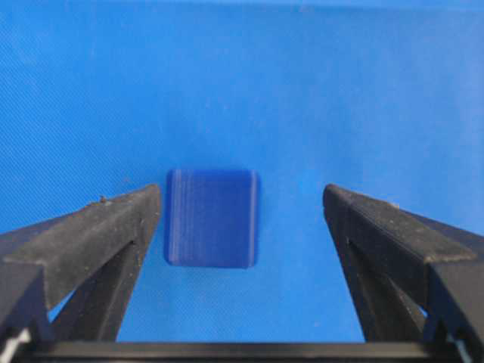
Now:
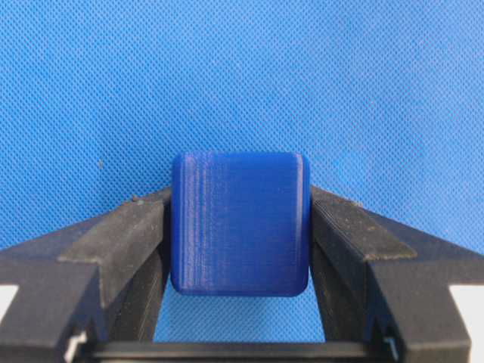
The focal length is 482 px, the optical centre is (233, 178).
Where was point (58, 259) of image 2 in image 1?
on the gripper
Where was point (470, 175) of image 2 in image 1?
hidden
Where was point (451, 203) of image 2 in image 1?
hidden
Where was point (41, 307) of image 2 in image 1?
on the gripper
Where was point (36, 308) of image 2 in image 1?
on the gripper
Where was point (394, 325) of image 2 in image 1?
on the gripper
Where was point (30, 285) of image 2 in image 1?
on the gripper
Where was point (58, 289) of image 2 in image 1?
on the gripper
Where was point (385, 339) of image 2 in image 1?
on the gripper
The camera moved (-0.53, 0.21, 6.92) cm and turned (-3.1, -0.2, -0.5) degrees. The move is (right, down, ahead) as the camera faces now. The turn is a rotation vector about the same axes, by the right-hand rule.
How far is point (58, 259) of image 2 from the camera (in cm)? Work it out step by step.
Match in image 1: it moves with the camera, so can't triangulate
Depth ≈ 9.5 cm
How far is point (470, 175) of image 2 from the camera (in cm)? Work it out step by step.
Match in image 1: hidden, so can't triangulate
Depth ≈ 17.2 cm
